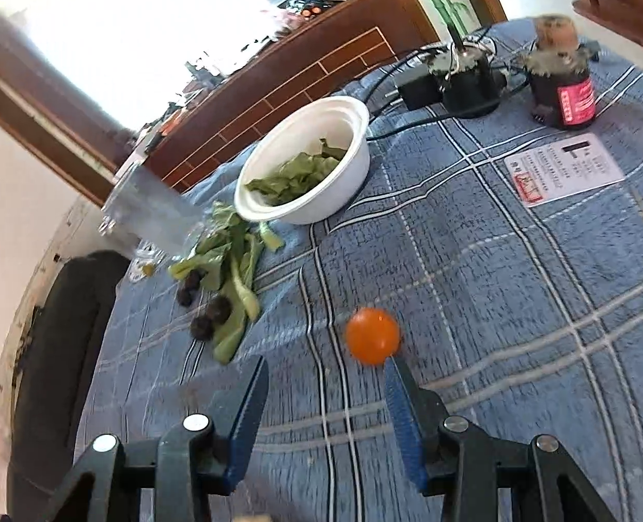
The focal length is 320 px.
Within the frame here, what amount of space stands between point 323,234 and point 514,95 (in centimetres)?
23.0

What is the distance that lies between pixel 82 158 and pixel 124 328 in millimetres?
1221

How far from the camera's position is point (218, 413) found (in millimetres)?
79

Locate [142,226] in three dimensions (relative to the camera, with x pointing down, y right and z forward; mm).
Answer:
(-48, -233, 368)

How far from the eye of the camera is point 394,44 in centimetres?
74.2

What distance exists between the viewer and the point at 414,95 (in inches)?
11.36

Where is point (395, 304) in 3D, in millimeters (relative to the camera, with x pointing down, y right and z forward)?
(27, 47, 195)

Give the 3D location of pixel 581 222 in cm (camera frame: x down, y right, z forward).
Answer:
(-2.7, 15.6, 14.3)

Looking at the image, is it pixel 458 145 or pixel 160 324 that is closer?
pixel 458 145

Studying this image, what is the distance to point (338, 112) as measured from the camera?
0.919 feet

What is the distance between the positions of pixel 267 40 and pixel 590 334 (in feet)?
3.389

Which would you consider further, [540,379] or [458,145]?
[458,145]

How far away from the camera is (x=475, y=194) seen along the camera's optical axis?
7.96 inches

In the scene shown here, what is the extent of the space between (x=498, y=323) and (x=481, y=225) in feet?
0.225

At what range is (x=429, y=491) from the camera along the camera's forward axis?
5.9cm

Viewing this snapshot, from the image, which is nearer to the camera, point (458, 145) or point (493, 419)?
point (493, 419)

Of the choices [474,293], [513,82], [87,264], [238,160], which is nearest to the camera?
[474,293]

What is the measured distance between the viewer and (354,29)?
711 millimetres

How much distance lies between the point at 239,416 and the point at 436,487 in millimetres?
56

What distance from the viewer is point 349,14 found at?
26.59 inches

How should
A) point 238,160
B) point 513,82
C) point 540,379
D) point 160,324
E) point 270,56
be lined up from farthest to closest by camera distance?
point 270,56 → point 238,160 → point 160,324 → point 513,82 → point 540,379

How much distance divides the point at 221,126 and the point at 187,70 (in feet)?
1.074

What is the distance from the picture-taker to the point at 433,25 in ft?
2.284
